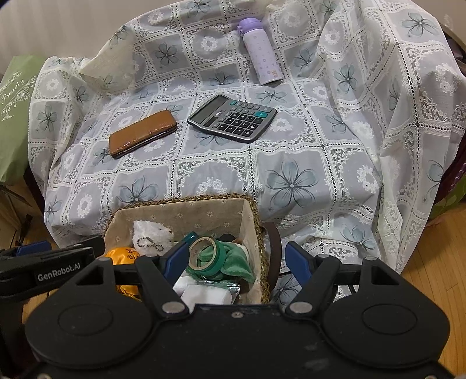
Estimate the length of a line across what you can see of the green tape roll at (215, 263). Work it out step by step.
Actual span ~ 4.6 cm
Opposite edges: (203, 276), (210, 237)
Span in the image = sqrt((210 - 203)**2 + (276 - 237)**2) = 40 px
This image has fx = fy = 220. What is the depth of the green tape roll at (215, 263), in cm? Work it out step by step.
Depth = focal length * actual span / span in the image = 220 * 4.6 / 40 = 25.3 cm
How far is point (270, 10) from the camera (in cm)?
41.1
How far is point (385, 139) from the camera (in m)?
0.244
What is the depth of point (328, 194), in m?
0.286
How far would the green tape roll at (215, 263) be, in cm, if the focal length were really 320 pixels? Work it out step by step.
Depth = focal length * actual span / span in the image = 320 * 4.6 / 40 = 36.8 cm
